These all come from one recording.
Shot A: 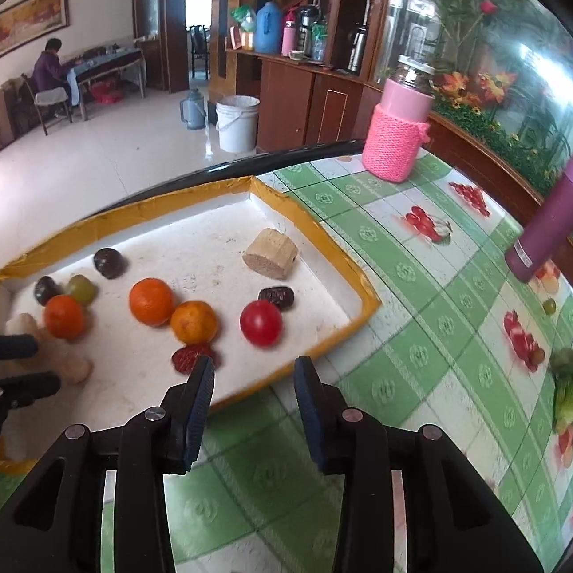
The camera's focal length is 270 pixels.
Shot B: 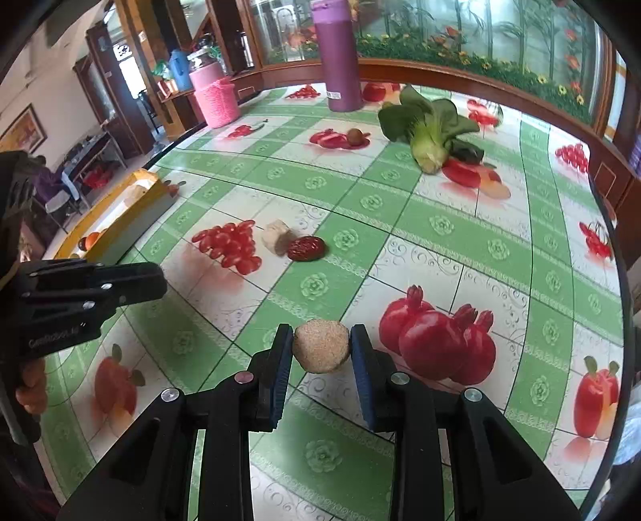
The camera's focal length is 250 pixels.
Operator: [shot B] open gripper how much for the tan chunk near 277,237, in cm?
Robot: 2.3 centimeters
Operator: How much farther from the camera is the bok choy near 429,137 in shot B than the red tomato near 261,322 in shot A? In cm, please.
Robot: 4.5 centimeters
